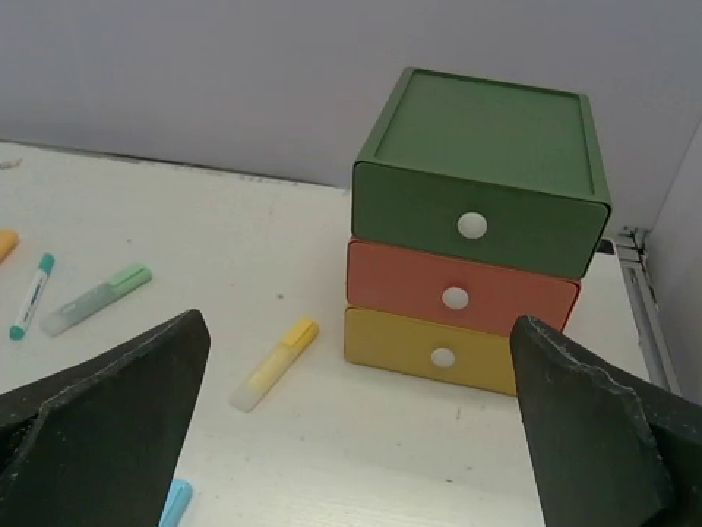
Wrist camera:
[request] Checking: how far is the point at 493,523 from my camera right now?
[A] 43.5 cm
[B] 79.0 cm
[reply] A
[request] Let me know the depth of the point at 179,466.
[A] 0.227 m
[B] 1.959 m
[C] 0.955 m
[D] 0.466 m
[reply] D
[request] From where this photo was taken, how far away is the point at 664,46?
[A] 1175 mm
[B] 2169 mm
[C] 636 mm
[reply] C
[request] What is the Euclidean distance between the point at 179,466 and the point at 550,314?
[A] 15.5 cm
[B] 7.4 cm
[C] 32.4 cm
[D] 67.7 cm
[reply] C
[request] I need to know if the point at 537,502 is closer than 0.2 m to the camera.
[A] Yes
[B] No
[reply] B
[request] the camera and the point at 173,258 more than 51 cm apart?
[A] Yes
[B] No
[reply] A
